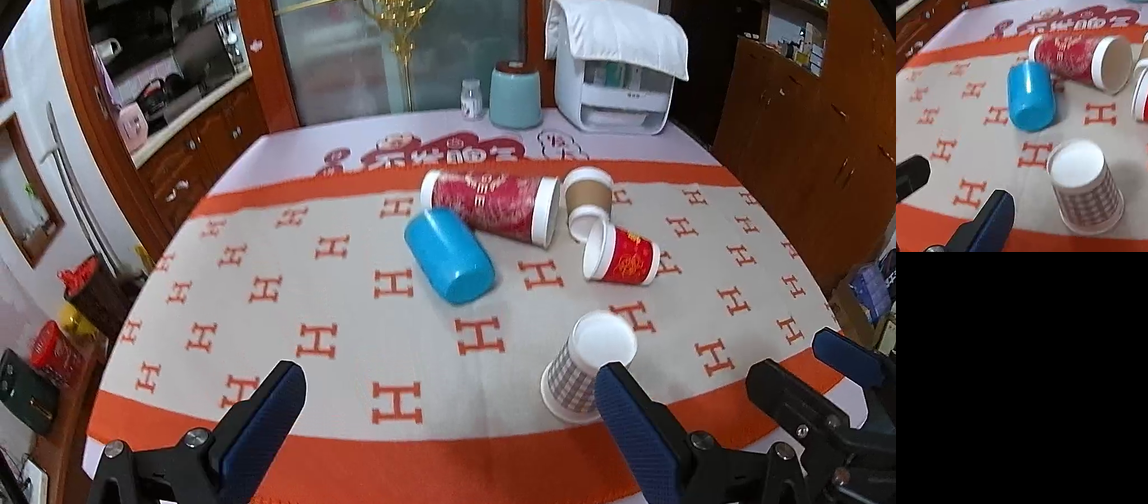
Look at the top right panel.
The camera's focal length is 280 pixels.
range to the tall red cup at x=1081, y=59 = 0.40 metres
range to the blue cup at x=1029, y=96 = 0.39 metres
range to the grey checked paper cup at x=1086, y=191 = 0.24 metres
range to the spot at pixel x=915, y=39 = 1.72 metres
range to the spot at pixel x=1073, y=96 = 0.44 metres
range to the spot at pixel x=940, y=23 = 1.92 metres
